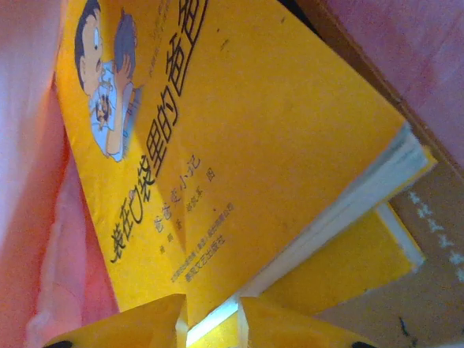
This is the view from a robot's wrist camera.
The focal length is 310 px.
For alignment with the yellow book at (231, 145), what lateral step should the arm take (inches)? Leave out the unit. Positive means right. +0.2
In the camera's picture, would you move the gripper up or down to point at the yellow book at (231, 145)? up
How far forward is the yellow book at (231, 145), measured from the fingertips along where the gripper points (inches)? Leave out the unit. 0.7
